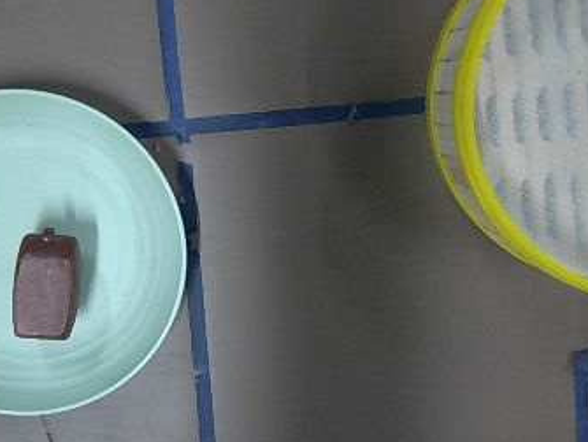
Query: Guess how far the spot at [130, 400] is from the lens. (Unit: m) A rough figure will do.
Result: 0.52
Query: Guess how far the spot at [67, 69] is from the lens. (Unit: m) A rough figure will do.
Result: 0.48
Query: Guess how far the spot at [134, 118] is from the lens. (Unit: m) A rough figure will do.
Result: 0.49
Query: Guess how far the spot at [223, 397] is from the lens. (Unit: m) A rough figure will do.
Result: 0.52
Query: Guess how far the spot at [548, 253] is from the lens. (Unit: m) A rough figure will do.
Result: 0.48
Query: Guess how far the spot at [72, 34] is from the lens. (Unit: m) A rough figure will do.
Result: 0.48
